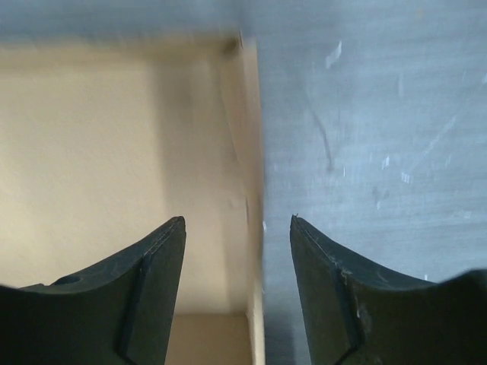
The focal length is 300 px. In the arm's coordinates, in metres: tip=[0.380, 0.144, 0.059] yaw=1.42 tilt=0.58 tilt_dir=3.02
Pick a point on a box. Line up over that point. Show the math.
Box: pixel (127, 136)
Spot straight below the gripper: (237, 193)
Gap right in the picture ≈ -0.067 m
Gap up in the picture ≈ 0.036 m
Picture right, in the arm's axes = (cos(yaw), sin(yaw)) = (cos(1.42), sin(1.42)) = (0.150, 0.989)
Picture up, in the arm's axes = (-sin(yaw), cos(yaw)) = (-0.989, 0.150)
Move = gap right × picture right + gap up × picture up = -0.067 × (0.150, 0.989) + 0.036 × (-0.989, 0.150) = (-0.046, -0.061) m
New position = tip + move = (0.380, 0.144) + (-0.046, -0.061) = (0.334, 0.083) m
Length of the move = √((-0.046)² + (-0.061)²) = 0.076 m
Lined up to begin with (within 0.02 m)? 0.076 ≥ 0.02, so no
